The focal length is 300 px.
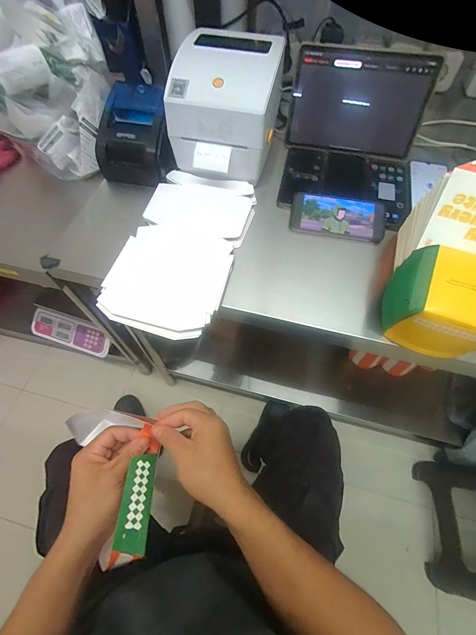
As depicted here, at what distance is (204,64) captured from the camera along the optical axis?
47.6 centimetres

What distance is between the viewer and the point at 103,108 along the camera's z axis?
1.808ft

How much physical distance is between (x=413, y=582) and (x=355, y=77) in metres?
1.38

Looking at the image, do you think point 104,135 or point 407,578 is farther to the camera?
point 407,578

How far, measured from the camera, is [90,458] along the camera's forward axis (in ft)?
1.20

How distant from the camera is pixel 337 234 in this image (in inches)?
20.42

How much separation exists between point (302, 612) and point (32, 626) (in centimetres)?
26.4

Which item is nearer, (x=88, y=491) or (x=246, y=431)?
(x=88, y=491)

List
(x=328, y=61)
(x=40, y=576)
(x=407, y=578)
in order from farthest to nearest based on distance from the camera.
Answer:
(x=407, y=578) > (x=328, y=61) > (x=40, y=576)

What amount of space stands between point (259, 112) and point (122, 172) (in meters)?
0.28

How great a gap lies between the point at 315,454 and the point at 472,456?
668mm

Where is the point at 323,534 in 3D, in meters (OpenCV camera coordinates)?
(0.148, 0.374, 0.514)

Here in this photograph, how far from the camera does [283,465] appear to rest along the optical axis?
594 mm

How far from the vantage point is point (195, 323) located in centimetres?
42.8

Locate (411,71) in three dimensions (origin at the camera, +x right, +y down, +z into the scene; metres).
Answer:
(0.303, -0.430, 0.521)

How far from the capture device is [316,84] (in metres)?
0.56

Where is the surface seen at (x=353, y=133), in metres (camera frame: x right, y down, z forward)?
(0.231, -0.367, 0.594)

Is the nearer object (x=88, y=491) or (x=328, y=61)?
(x=88, y=491)

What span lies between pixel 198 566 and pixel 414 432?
100.1 cm

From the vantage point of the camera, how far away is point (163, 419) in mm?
394

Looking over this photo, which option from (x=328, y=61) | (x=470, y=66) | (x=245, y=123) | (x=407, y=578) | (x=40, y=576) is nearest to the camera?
(x=40, y=576)

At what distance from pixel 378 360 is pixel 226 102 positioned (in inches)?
35.28

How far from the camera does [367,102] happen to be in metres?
0.56
